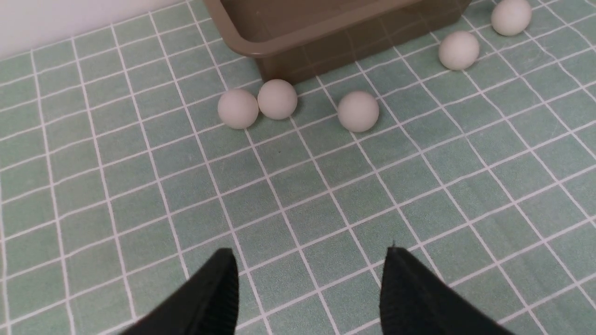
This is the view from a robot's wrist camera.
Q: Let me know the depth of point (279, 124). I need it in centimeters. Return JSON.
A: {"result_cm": 43.0}
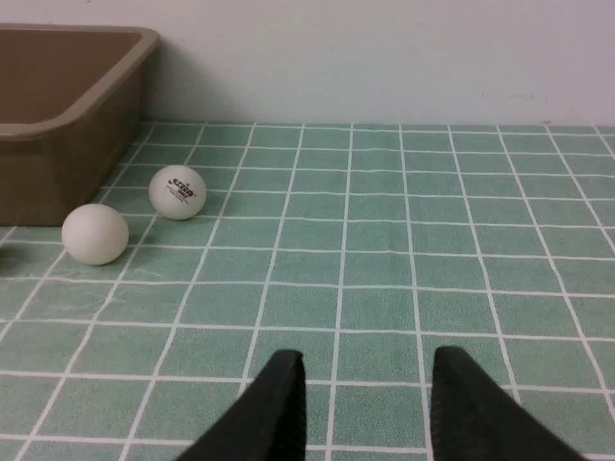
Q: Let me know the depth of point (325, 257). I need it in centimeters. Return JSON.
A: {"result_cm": 40.2}
